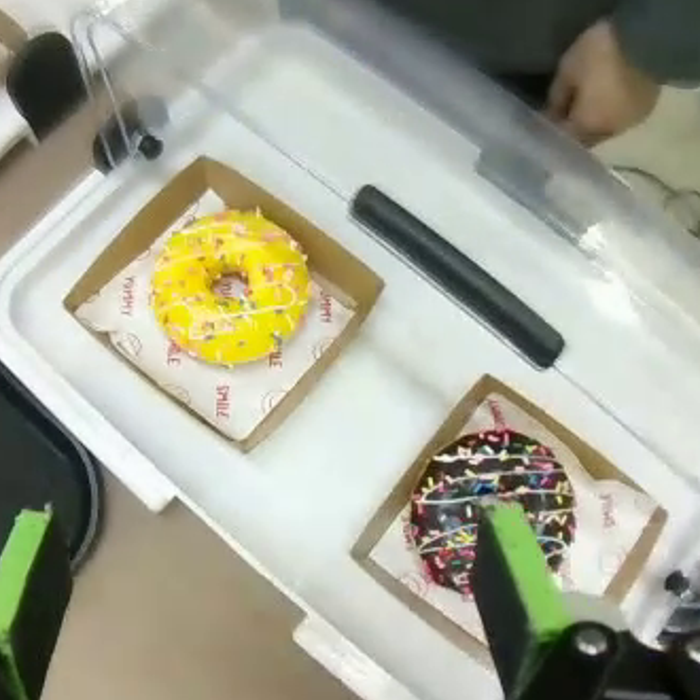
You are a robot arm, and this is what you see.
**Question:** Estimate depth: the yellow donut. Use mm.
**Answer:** 420 mm.

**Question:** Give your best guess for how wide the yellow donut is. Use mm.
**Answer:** 89 mm.

